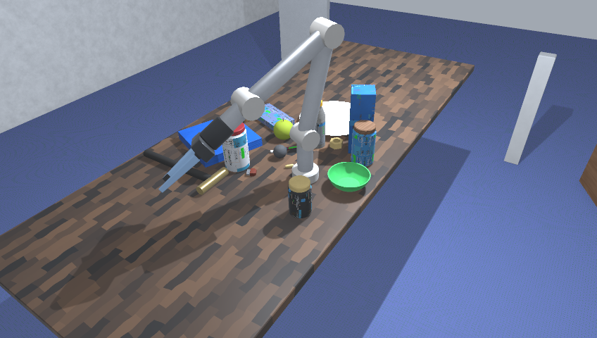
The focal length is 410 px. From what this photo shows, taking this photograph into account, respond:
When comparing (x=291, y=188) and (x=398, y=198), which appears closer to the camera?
(x=291, y=188)

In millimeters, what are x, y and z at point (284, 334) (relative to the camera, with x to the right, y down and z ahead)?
(-59, 681, 1687)

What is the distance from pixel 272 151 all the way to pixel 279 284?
51.8cm

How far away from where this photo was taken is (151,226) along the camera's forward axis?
3.488ft

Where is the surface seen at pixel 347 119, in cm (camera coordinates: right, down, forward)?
(17.6, -17.9, 148.1)

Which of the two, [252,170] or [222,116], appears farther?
[252,170]

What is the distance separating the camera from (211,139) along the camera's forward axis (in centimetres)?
94.7

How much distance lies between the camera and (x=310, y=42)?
972 millimetres

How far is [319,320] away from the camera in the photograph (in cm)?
173.5

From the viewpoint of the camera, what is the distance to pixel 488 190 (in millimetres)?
2399

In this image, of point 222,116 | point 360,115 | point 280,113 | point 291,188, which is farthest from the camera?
point 280,113

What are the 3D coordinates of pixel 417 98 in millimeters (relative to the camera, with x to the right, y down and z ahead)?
(466, -274, 1606)

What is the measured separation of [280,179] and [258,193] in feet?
0.29

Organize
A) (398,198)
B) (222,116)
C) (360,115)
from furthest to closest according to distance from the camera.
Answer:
(398,198) → (360,115) → (222,116)

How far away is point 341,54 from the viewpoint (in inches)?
79.06

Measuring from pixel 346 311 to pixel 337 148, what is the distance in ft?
2.67

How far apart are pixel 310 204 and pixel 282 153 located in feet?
0.88

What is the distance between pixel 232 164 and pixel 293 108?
0.44m

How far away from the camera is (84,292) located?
89.9 cm

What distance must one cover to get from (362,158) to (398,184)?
1.31m

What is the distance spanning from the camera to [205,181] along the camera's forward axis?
1.17 meters

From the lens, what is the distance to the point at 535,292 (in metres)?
1.82
